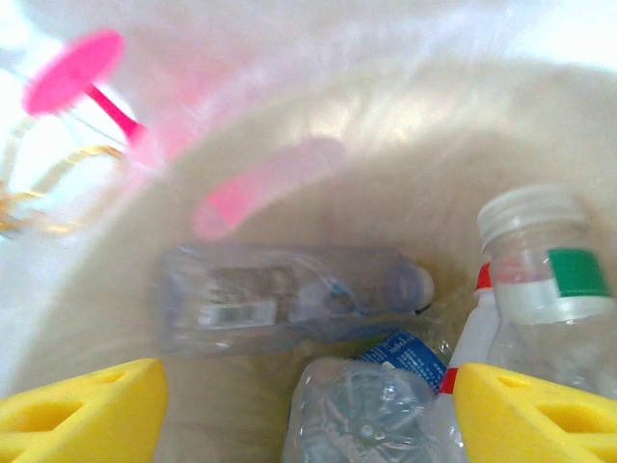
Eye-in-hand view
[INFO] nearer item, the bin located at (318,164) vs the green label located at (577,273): The green label
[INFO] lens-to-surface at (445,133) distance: 16.3 cm
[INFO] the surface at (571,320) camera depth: 13.1 cm
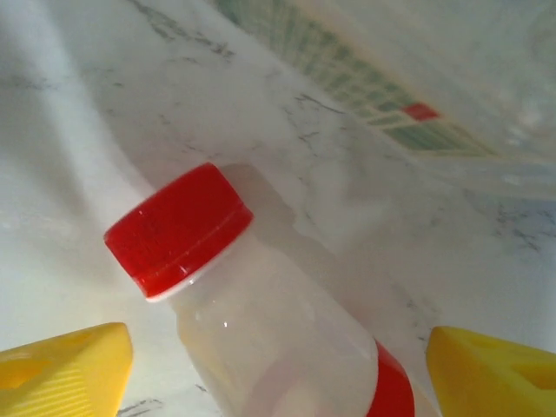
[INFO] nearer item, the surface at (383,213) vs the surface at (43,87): The surface at (43,87)
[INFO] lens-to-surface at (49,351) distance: 7.4 cm
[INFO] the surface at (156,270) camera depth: 7.1 cm
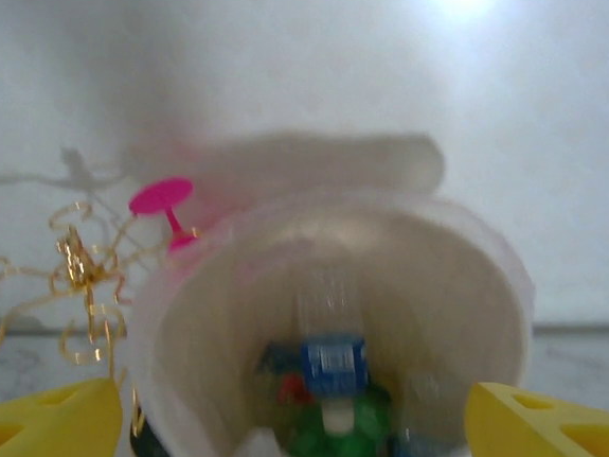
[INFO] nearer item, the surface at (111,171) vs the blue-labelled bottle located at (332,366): The blue-labelled bottle located at (332,366)
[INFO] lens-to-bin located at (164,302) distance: 32.8 cm
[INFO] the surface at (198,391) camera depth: 34.9 cm
